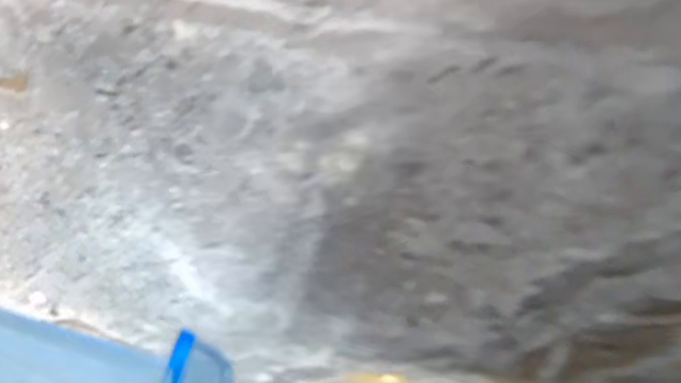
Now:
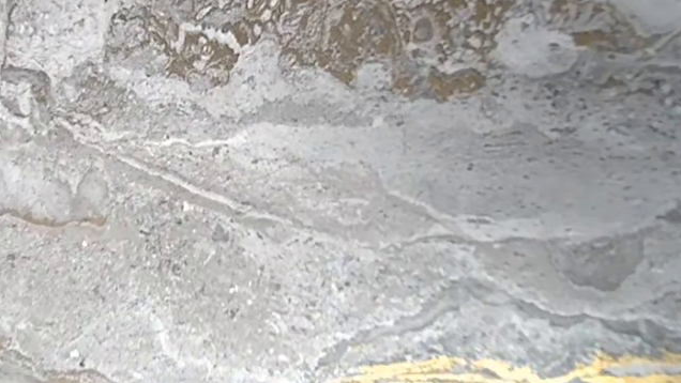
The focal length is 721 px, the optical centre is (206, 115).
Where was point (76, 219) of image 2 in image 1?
out of view
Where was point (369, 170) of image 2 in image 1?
out of view
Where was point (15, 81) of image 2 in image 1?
out of view
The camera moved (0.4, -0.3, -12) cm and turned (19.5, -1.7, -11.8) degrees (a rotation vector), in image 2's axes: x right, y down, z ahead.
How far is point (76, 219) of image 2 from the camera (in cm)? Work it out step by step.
Same point in image 1: out of view, so can't triangulate
Depth by eye ~ 24.7 cm
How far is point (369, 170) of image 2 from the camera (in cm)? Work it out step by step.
Same point in image 1: out of view, so can't triangulate
Depth by eye ~ 19.0 cm
